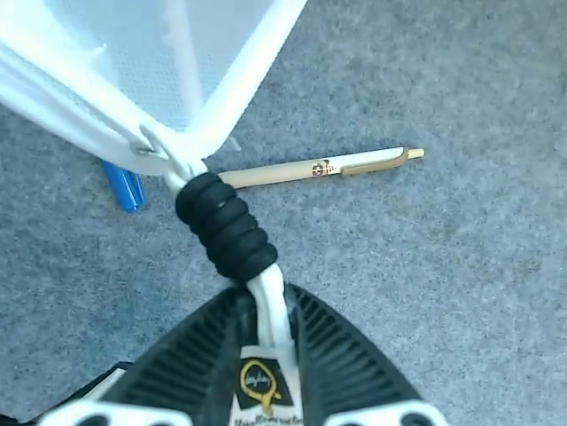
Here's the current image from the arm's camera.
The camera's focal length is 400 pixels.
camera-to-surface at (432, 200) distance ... 11 in
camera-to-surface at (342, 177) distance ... 10 in
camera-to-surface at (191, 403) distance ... 3 in
